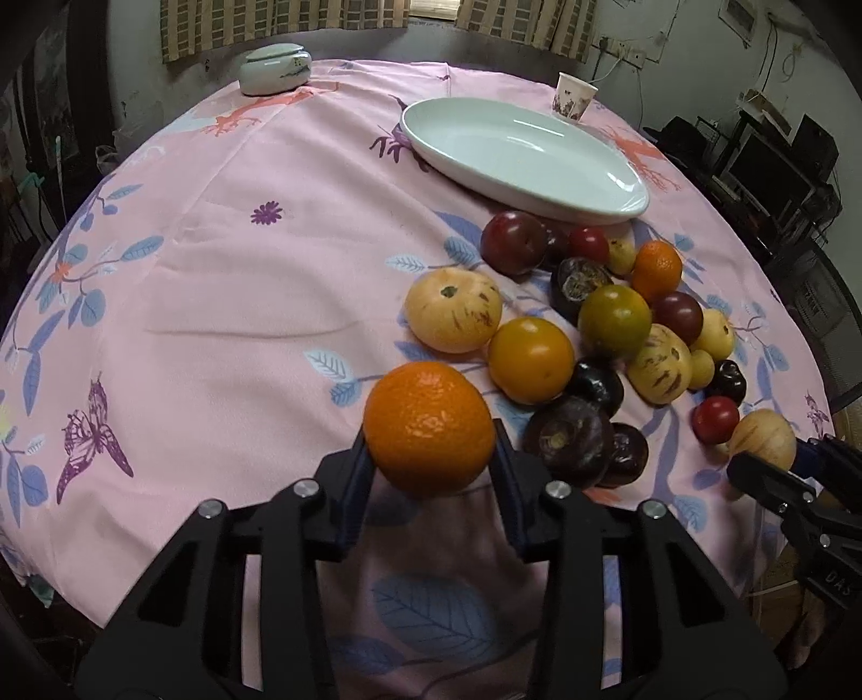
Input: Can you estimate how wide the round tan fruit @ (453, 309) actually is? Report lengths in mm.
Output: approximately 44 mm
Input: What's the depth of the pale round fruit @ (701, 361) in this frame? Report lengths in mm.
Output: approximately 158 mm
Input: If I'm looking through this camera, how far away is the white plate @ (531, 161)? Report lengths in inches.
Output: approximately 11.5 in
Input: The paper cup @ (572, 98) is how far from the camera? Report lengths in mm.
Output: approximately 402 mm
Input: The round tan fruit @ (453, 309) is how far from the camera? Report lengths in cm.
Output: approximately 14.0 cm
